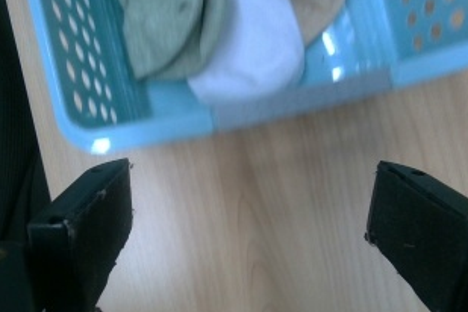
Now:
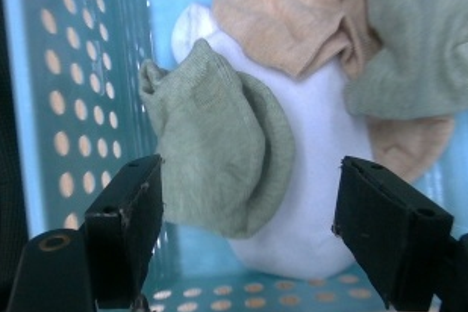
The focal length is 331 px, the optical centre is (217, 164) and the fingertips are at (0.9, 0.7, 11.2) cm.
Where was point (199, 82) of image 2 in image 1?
out of view
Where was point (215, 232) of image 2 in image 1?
[179, 81]
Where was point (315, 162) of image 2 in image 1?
[248, 11]
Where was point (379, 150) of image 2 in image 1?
[298, 8]
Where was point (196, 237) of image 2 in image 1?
[163, 94]
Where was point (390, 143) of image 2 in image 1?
[306, 1]
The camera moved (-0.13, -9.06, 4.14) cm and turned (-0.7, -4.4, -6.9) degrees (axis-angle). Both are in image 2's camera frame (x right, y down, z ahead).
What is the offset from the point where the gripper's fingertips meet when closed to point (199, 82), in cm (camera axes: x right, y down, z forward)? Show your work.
Same point in image 1: out of view, so can't triangulate
Estimated depth ~ 13.9 cm
Right of the camera = (x - centre x) * depth / focal length = (199 - 217) * 13.9 / 331 = -0.8 cm
Down from the camera = (y - centre y) * depth / focal length = (82 - 164) * 13.9 / 331 = -3.4 cm
From the fingertips = (right, down, depth) - fingertips = (-0.8, -3.4, 13.9) - (0.9, 0.7, 11.2) = (-1.7, -4.1, 2.7) cm
Between the fingers? no
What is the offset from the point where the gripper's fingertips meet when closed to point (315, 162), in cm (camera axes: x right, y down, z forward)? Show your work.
Same point in image 1: (248, 11)
Lens distortion: small
Without the rotation = (248, 11) rotated by (0.7, 4.4, 6.9) degrees = (293, 11)
Parallax in y = 11 - 162 = -151 px
Pixels from centre = 11 - 164 = -153 px
Depth = (focal length * move down - pixels from centre * move ahead) / parallax = (331 * (-9.06) - (-153) * 4.14) / (-151) = (-2998.86 - (-633.42)) / (-151) = -2365.44 / (-151) = 15.7 cm
Right of the camera = (x - centre x) * depth / focal length = (315 - 217) * 15.7 / 331 = 4.6 cm
Down from the camera = (y - centre y) * depth / focal length = (162 - 164) * 15.7 / 331 = -0.1 cm
From the fingertips = (right, down, depth) - fingertips = (4.6, -0.1, 15.7) - (0.9, 0.7, 11.2) = (3.7, -0.8, 4.5) cm
Between the fingers? no
